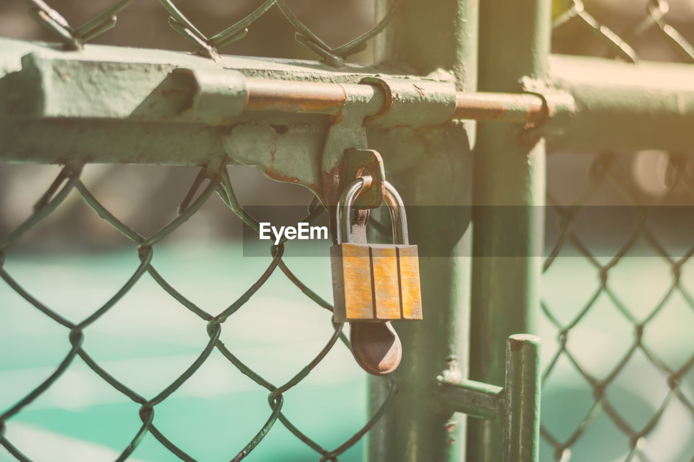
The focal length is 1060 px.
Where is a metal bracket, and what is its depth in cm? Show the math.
Location: (345, 142)
Edge pixels: (324, 205), (364, 85)
Apparent size = √((364 - 324)² + (205 - 85)²) = 126 px
True size ≈ 7.1 cm
Depth = focal length × true size / apparent size = 1060 × 7.1 / 126 = 59.7 cm
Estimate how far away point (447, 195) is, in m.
0.664
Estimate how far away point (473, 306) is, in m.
0.701
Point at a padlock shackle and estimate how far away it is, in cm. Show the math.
Location: (391, 207)
Edge pixels: (337, 203), (406, 218)
Apparent size = √((406 - 337)² + (218 - 203)²) = 71 px
True size ≈ 4.0 cm
Depth = focal length × true size / apparent size = 1060 × 4.0 / 71 = 59.7 cm
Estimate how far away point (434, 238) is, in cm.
66.3
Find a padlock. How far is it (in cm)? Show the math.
Location: (374, 266)
Edge pixels: (364, 176), (381, 320)
Apparent size = √((381 - 364)² + (320 - 176)²) = 145 px
True size ≈ 7.9 cm
Depth = focal length × true size / apparent size = 1060 × 7.9 / 145 = 57.8 cm
